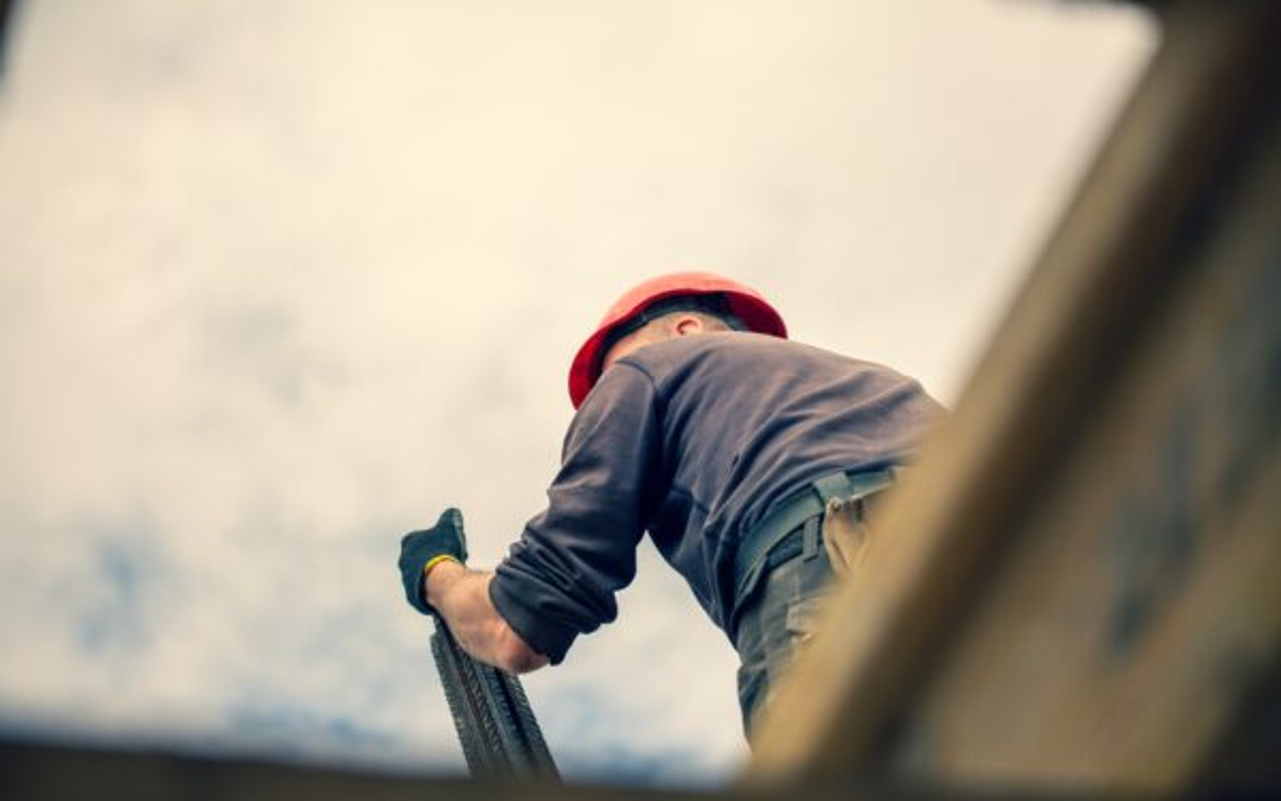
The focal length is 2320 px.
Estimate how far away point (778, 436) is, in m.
2.474
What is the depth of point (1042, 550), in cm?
143.3
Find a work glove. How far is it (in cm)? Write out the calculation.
Pixel: (430, 554)
Edges: (406, 599), (455, 509)
Apparent size = sqrt((455 - 406)^2 + (599 - 509)^2) = 102 px
Actual size ≈ 12.4 cm
Distance from the camera = focal length * actual size / apparent size = 2320 * 12.4 / 102 = 282.0 cm
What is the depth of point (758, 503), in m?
2.401
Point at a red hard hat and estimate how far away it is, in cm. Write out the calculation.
Pixel: (662, 291)
Edges: (579, 349), (756, 291)
Apparent size = sqrt((756 - 579)^2 + (349 - 291)^2) = 186 px
Actual size ≈ 25.2 cm
Distance from the camera = focal length * actual size / apparent size = 2320 * 25.2 / 186 = 314.3 cm
